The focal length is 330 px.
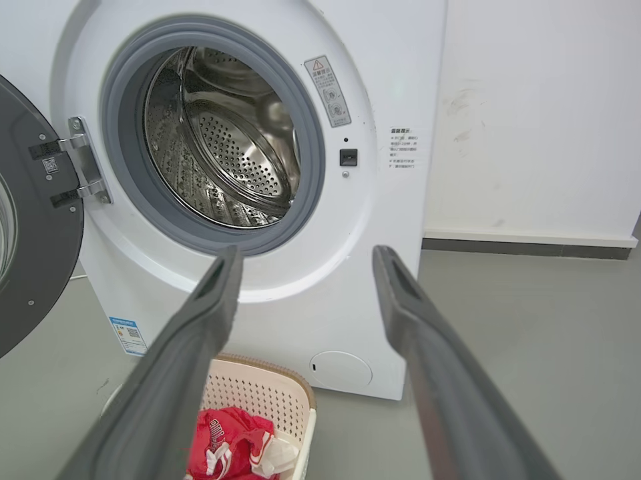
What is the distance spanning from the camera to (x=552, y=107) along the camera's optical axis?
85.4 cm

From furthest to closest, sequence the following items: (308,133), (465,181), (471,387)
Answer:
(465,181) > (308,133) > (471,387)

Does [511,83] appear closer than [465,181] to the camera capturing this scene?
Yes

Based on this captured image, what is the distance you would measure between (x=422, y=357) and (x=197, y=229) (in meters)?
0.545

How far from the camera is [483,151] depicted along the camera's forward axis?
93.9 cm

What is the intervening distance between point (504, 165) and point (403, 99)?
2.371 feet

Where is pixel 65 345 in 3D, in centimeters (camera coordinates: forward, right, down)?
(80.8, -66.2, 27.4)

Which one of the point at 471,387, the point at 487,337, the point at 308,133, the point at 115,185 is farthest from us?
the point at 487,337

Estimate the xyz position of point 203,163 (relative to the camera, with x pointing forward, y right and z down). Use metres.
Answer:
(0.829, -0.301, -0.199)

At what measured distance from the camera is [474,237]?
3.470 feet

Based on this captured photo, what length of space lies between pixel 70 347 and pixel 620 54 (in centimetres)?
152.2

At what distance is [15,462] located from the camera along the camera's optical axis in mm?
555

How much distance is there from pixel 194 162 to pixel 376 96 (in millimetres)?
592

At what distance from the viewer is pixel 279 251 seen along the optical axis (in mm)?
521

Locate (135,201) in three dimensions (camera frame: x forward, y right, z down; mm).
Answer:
(532, -309, -65)

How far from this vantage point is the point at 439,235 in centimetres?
108.2

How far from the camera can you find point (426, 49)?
1.099 ft

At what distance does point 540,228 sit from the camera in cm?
101.4

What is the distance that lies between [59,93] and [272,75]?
331mm

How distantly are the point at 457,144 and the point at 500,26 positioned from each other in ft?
0.946

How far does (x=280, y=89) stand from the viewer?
0.395m

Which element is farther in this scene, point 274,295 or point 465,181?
point 465,181

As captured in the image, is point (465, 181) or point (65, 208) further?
point (465, 181)
